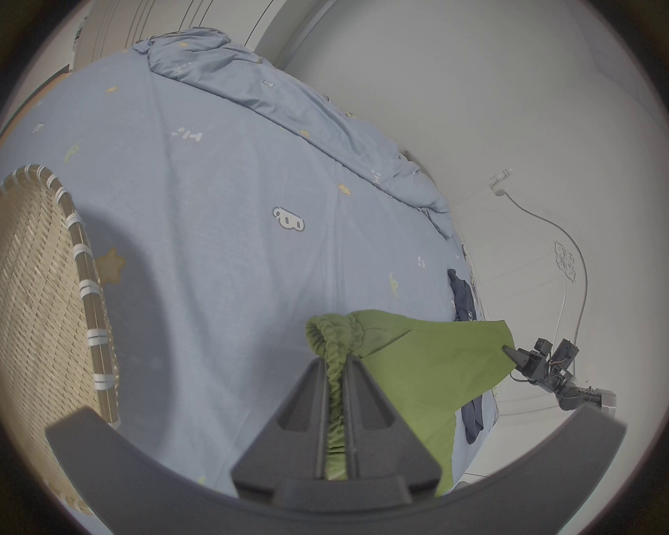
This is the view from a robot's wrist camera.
How far back from the surface at x=212, y=370 is the surface at x=305, y=151 along the optical axis? Measure in centimeters.
Answer: 22.8
For my depth test, please say which of the surface at x=181, y=341 and the surface at x=284, y=242 is the farther object.
Answer: surface at x=284, y=242
How far away from the viewer does the surface at x=263, y=398 sit? Measure in centimeters.
Answer: 14.9
The surface at x=212, y=370 is how far from the surface at x=305, y=151? Measure in centimeters.
Answer: 42.6
Between the surface at x=264, y=165 and the surface at x=348, y=156, which is nearer the lens?
Answer: surface at x=264, y=165
Please determine how far apart the surface at x=348, y=156 and the surface at x=263, y=398 are. Measure in centimeters.
Answer: 55.0
